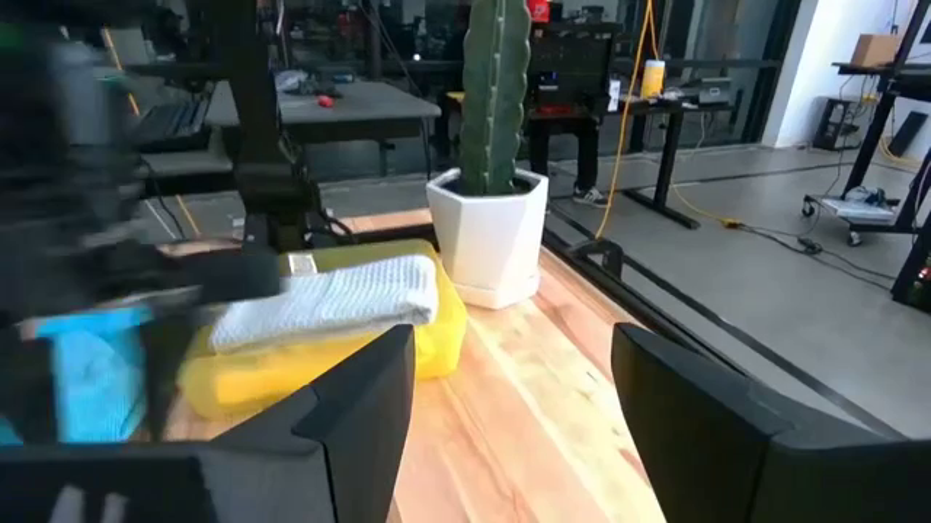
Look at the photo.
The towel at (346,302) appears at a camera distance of 42.8 centimeters.
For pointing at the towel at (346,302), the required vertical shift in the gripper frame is down.
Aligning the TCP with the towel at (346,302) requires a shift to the left.
